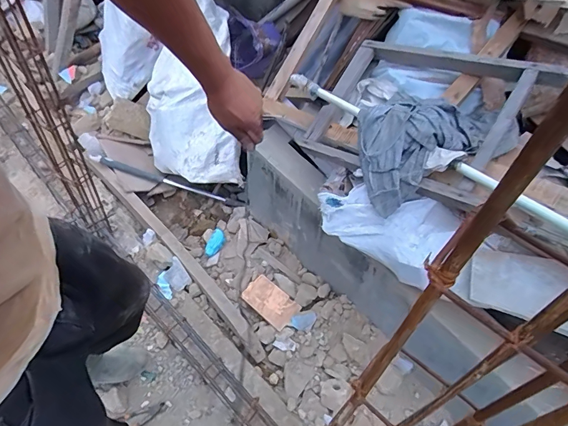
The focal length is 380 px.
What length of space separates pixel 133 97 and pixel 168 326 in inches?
42.63

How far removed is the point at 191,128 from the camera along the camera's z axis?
1.501 meters

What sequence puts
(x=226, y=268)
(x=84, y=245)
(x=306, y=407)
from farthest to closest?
(x=226, y=268)
(x=306, y=407)
(x=84, y=245)

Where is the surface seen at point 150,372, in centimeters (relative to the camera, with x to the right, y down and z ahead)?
(-42.2, 50.3, 119.9)

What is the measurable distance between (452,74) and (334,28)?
1.500 ft

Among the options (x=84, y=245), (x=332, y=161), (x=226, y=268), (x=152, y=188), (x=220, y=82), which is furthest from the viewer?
(x=152, y=188)

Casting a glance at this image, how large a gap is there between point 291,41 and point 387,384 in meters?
1.257

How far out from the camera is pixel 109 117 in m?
1.738

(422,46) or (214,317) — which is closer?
(422,46)

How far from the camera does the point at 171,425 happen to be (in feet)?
3.701

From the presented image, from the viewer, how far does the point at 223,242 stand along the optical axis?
5.095 ft

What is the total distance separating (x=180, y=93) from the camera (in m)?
1.462

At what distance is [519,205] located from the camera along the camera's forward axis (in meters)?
0.787

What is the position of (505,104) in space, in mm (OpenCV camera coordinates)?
(602, -294, 1033)

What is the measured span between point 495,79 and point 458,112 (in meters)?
0.190

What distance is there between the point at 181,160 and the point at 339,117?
2.299 ft

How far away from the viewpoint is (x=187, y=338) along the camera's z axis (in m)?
1.219

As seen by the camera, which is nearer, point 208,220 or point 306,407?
point 306,407

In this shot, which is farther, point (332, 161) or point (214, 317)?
point (214, 317)

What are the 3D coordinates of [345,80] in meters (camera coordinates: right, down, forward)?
(0.184, -0.395, 1.140)

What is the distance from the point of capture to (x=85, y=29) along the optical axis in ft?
7.127

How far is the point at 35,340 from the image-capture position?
441 millimetres

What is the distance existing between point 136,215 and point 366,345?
1.031 m
